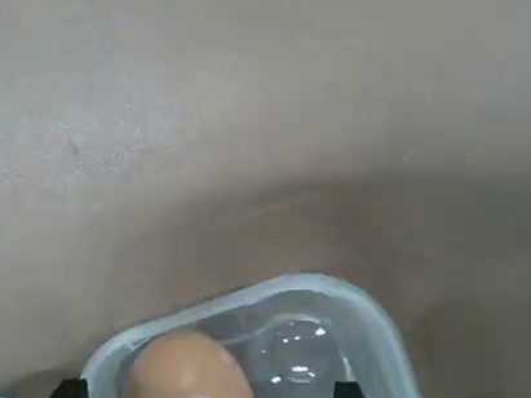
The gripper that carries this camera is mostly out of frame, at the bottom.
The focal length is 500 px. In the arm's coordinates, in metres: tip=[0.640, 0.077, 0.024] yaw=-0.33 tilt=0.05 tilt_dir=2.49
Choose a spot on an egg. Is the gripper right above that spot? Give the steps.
Egg: pixel (187, 394)
Going straight down, the gripper lands at: (213, 395)
Gap right in the picture ≈ -0.006 m
Gap up in the picture ≈ 0.005 m
Picture right, in the arm's axes = (cos(yaw), sin(yaw)) = (cos(-0.33), sin(-0.33)) = (0.946, -0.324)
Picture up, in the arm's axes = (-sin(yaw), cos(yaw)) = (0.324, 0.946)
Move = gap right · picture right + gap up · picture up = -0.006 · (0.946, -0.324) + 0.005 · (0.324, 0.946) = (-0.004, 0.007) m
New position = tip + move = (0.640, 0.077) + (-0.004, 0.007) = (0.636, 0.084) m
Distance to move = √((-0.004)² + 0.007²) = 0.008 m
Lined up (within 0.02 m)? 0.008 < 0.02, so yes
